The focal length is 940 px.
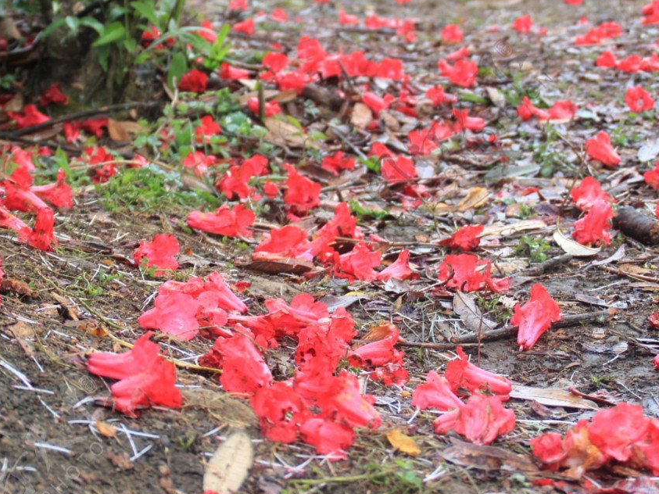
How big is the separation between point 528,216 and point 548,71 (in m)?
1.35

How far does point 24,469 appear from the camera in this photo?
1.32m

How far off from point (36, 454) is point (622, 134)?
95.7 inches

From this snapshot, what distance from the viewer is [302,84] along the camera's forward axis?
339 centimetres

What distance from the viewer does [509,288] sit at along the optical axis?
224cm

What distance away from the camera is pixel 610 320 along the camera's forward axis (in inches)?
81.4

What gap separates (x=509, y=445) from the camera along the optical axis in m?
1.61

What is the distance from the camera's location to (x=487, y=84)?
3.71 meters

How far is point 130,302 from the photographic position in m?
1.93

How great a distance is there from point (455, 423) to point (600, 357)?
46cm

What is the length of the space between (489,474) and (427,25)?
11.5ft

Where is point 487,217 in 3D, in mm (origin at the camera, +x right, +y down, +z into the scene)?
(451, -84, 2730)

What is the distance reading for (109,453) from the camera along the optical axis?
139 centimetres

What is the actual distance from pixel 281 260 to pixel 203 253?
236 mm

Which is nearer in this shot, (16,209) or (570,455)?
(570,455)

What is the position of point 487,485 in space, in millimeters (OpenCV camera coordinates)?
(247, 373, 1497)

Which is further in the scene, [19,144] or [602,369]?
[19,144]

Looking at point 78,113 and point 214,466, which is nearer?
point 214,466

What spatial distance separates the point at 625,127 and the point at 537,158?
1.34ft

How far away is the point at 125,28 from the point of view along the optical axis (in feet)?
10.2

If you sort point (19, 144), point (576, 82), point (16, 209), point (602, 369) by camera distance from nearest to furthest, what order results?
point (602, 369)
point (16, 209)
point (19, 144)
point (576, 82)

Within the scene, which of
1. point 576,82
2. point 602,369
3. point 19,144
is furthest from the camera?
point 576,82

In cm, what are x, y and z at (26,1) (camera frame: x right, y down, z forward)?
(-107, -87, 326)
